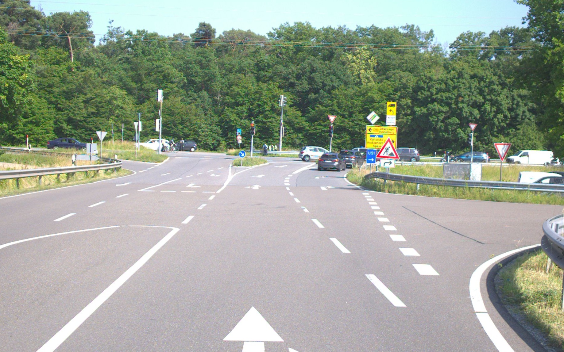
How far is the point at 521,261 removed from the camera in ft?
53.5

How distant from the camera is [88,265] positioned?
14.3 metres

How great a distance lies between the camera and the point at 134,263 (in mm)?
14507

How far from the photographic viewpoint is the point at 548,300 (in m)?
11.3

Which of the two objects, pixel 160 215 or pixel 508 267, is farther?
pixel 160 215

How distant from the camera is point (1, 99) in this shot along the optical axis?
66.3m

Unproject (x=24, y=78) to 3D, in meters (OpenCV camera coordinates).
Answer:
(-16.43, -6.18, 67.01)

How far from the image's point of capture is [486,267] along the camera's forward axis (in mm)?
15295

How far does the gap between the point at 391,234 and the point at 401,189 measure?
2453 centimetres

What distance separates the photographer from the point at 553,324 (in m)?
9.94

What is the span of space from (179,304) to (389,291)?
8.79 ft

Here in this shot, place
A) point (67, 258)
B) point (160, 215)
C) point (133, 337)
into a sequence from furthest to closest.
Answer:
1. point (160, 215)
2. point (67, 258)
3. point (133, 337)

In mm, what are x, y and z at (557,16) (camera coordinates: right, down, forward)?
(10583, -6077, 40401)

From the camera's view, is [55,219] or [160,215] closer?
[55,219]

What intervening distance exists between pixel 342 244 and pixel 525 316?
8.35 metres

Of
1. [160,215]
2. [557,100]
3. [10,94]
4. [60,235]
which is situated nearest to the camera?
[60,235]

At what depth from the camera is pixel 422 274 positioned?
14.2m

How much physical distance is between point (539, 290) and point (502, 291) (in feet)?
1.42

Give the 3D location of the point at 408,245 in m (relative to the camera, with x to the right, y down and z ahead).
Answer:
(2.28, 1.25, 19.01)

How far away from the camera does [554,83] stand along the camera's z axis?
44.2 metres

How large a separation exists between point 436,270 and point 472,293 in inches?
99.7

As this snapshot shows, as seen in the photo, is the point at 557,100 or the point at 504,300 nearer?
the point at 504,300

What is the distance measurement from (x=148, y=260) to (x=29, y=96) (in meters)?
54.4
